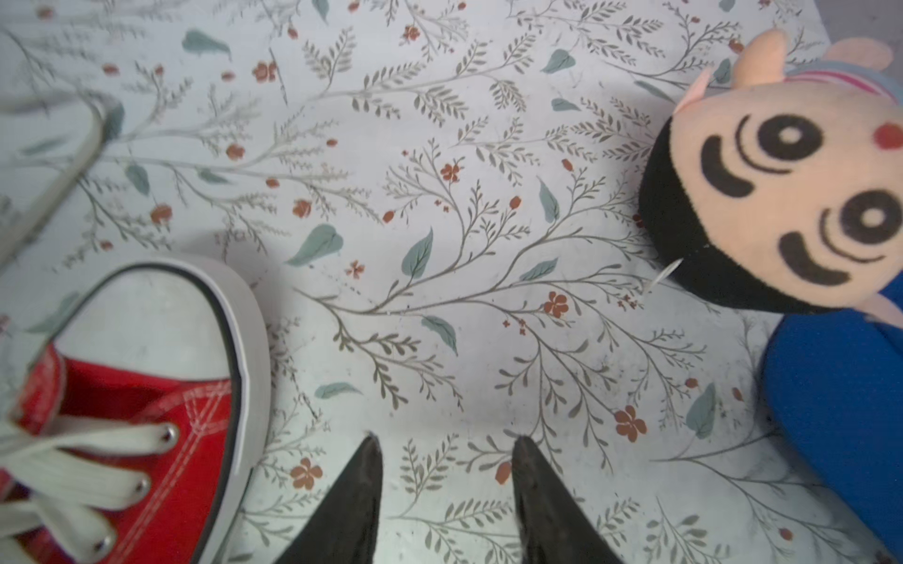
(1) Need to align with the plush toy near (772, 184): what's my horizontal and vertical correction (metres)? Answer in JSON. Use signs: + is left and down.
Solution: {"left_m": -0.146, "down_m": -0.059}
(2) I want to know the distance between the gripper fingertips and the red shoe. I need it in metres. Answer in JSON.
Solution: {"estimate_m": 0.118}
(3) Project the fingertip-to-plush toy near (772, 184) vector onto the approach axis: how long is it (metres)? Answer in JSON.
Solution: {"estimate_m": 0.083}
